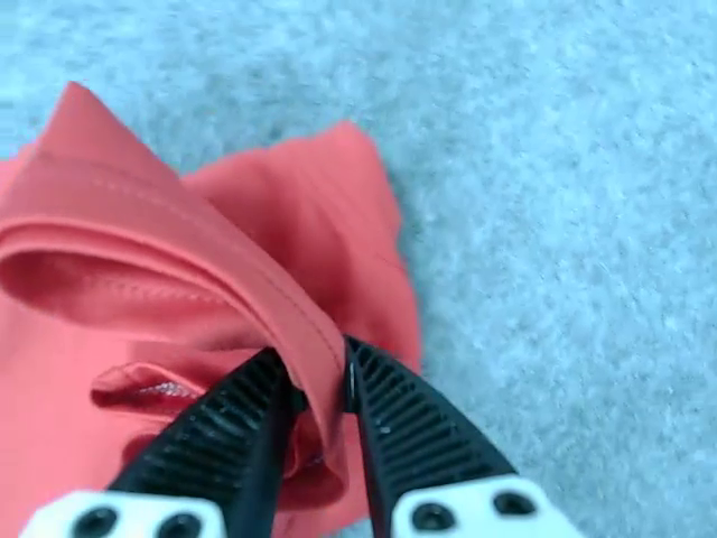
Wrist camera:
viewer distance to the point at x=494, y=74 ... 227 mm
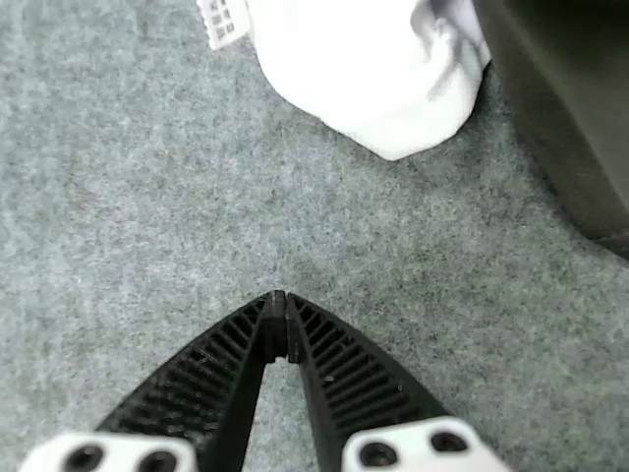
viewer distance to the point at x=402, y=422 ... 82 mm
